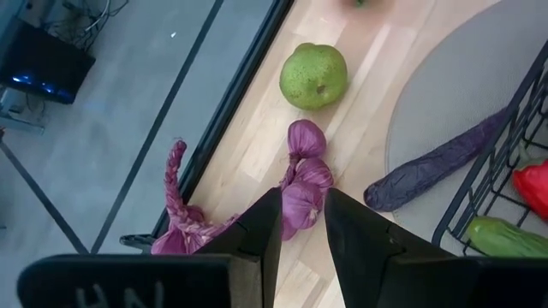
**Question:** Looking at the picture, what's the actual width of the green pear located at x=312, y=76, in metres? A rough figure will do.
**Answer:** about 0.08 m

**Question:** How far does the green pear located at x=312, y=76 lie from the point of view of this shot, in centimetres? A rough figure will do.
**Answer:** about 31 cm

